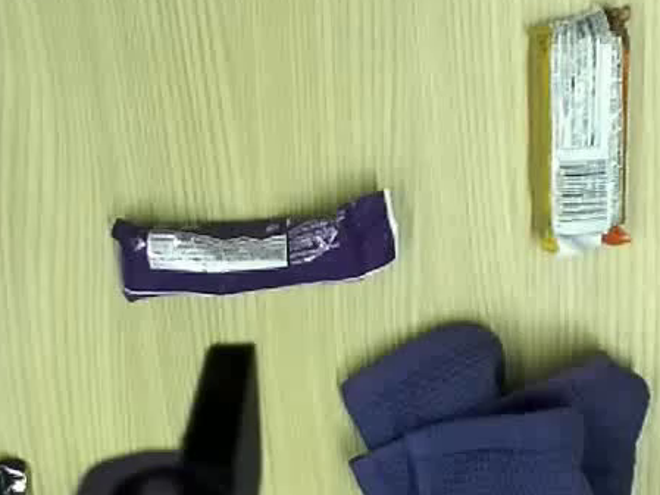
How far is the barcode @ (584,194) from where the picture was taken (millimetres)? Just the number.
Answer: 536
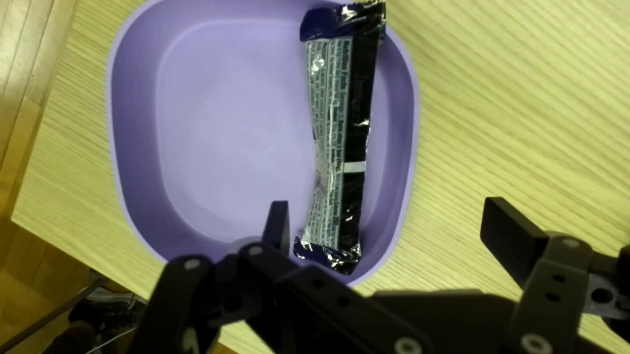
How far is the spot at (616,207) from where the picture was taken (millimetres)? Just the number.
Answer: 223
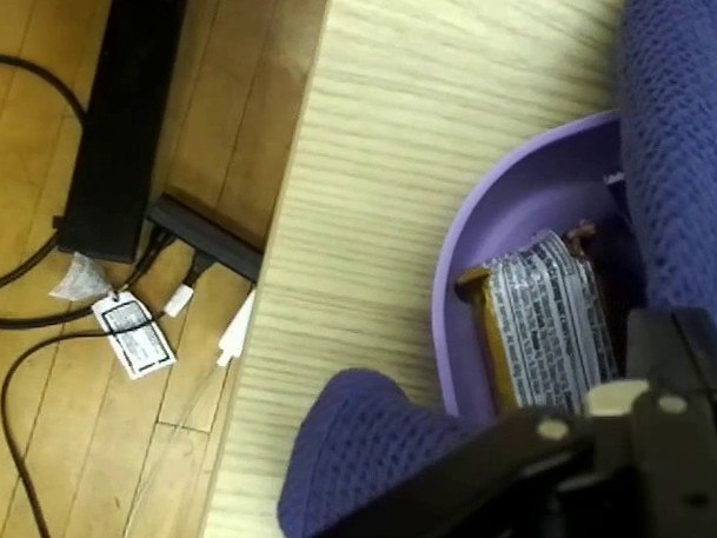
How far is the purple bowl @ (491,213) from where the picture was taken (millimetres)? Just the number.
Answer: 277
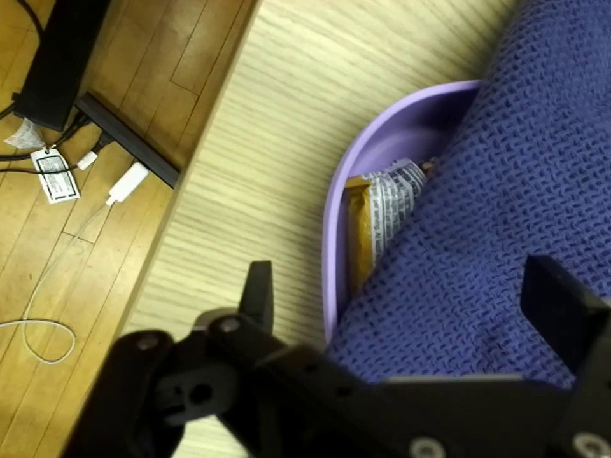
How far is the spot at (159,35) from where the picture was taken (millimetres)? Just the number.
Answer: 848
